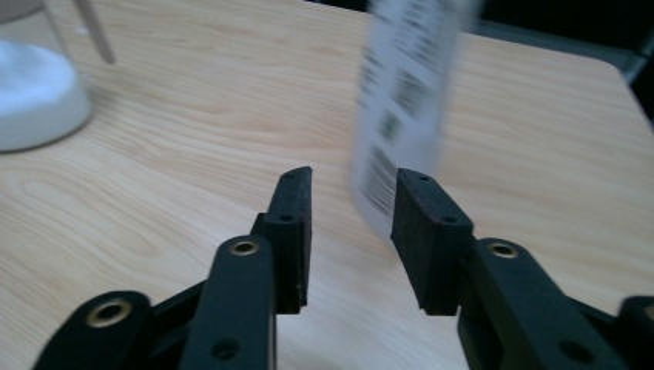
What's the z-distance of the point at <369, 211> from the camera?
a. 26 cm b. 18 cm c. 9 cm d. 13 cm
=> b
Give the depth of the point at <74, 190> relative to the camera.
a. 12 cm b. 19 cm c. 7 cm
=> b
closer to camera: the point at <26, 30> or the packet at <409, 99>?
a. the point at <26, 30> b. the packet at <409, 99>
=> b
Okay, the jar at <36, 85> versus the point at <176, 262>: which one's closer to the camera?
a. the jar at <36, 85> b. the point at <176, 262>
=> b
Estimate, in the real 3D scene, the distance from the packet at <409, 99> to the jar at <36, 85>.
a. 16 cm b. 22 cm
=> b
